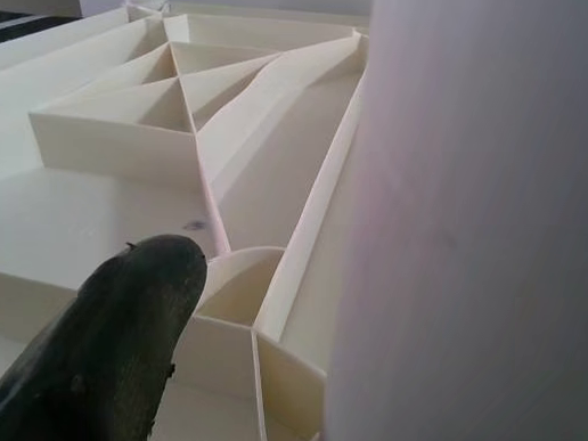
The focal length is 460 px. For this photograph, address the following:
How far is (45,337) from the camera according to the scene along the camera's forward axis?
6.5 centimetres

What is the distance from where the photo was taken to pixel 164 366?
3.10 inches

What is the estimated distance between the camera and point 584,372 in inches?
3.16

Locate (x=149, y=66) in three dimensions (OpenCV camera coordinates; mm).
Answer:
(-112, -120, 356)

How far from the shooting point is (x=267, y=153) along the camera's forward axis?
0.935 feet

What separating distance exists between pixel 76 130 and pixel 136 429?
0.234 meters

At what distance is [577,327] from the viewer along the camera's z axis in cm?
9.4

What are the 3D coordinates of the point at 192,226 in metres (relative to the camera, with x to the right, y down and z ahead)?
(-0.050, 0.003, 0.230)

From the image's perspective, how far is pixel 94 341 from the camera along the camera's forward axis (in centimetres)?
6.5

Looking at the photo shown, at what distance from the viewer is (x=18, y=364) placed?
0.208ft

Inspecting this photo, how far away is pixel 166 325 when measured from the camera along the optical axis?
7.9 centimetres

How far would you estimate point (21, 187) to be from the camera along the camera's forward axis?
0.848 feet

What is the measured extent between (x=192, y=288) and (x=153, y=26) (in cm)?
42.5

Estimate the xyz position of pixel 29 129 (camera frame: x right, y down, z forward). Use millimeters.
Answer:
(-155, -53, 268)
